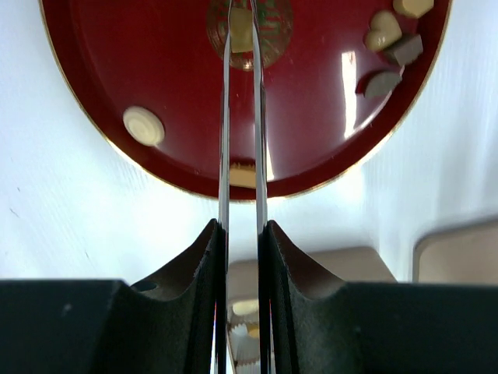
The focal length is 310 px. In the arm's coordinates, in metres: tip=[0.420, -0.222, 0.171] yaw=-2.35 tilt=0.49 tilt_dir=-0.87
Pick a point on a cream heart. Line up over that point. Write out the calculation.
Cream heart: at (384, 31)
Going straight down, the gripper lands at: (236, 148)
Offset right in the picture ≈ 0.118 m
Offset up in the picture ≈ 0.100 m
Picture right, in the arm's axes = (cos(yaw), sin(yaw)) = (cos(-2.35), sin(-2.35)) = (-0.703, -0.711)
Picture up, in the arm's axes = (-sin(yaw), cos(yaw)) = (0.711, -0.703)
Move = offset right × picture right + offset up × picture up = 0.118 × (-0.703, -0.711) + 0.100 × (0.711, -0.703) = (-0.012, -0.154) m
Goal = tip + move = (0.420, -0.222) + (-0.012, -0.154) = (0.408, -0.376) m
Length of the move = √((-0.012)² + (-0.154)²) = 0.154 m
Lined up before the move (within 0.02 m)? 0.154 ≥ 0.02, so no
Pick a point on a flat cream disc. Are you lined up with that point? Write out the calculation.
Flat cream disc: at (144, 125)
Going straight down, the gripper lands at: (236, 148)
Offset right in the picture ≈ -0.080 m
Offset up in the picture ≈ 0.024 m
Picture right, in the arm's axes = (cos(yaw), sin(yaw)) = (cos(-2.35), sin(-2.35)) = (-0.703, -0.711)
Picture up, in the arm's axes = (-sin(yaw), cos(yaw)) = (0.711, -0.703)
Move = offset right × picture right + offset up × picture up = -0.080 × (-0.703, -0.711) + 0.024 × (0.711, -0.703) = (0.073, 0.040) m
Goal = tip + move = (0.420, -0.222) + (0.073, 0.040) = (0.493, -0.182) m
Length of the move = √(0.073² + 0.040²) = 0.083 m
Lined up (within 0.02 m)? 0.083 ≥ 0.02, so no
